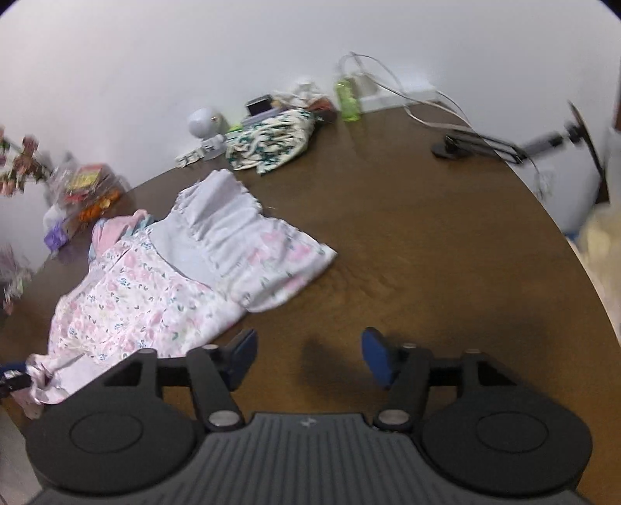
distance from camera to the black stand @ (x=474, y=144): 30.8 centimeters
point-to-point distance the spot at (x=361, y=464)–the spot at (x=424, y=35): 71.0 centimeters
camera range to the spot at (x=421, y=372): 7.6 centimeters
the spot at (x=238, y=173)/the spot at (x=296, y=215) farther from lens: the spot at (x=238, y=173)
